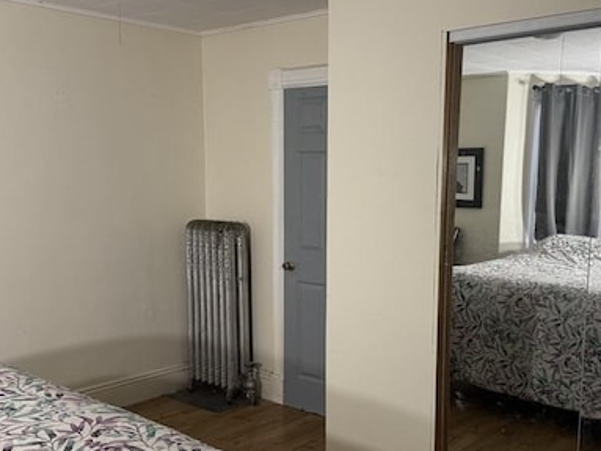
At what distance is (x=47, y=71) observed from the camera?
393 cm

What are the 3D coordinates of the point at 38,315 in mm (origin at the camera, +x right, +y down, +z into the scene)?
(-1462, 503, 3955)

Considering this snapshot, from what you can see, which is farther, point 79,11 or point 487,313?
point 79,11

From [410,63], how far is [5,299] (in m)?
2.48

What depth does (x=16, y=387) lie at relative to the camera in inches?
94.7

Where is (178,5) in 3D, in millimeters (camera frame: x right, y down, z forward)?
(-652, -1174, 3843)

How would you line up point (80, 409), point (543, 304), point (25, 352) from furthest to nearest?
point (25, 352) → point (543, 304) → point (80, 409)

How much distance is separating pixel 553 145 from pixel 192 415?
2.74m

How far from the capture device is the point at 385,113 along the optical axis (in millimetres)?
2929

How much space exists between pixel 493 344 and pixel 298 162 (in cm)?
187

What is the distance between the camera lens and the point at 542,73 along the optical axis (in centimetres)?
257

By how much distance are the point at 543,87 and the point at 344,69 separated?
2.88 ft

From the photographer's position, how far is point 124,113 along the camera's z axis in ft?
14.1

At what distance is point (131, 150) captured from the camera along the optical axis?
4.34 meters

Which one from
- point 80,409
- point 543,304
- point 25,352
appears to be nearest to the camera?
point 80,409

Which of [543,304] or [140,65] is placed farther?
[140,65]

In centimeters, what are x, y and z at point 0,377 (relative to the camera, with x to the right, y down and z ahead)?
(-106, 54, 250)

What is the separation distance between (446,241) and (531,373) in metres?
0.63

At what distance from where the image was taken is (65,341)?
13.4 feet

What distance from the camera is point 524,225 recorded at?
265cm

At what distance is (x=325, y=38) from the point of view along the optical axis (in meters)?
4.05

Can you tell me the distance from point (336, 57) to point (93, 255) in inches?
78.4

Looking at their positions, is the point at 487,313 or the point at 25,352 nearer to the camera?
the point at 487,313
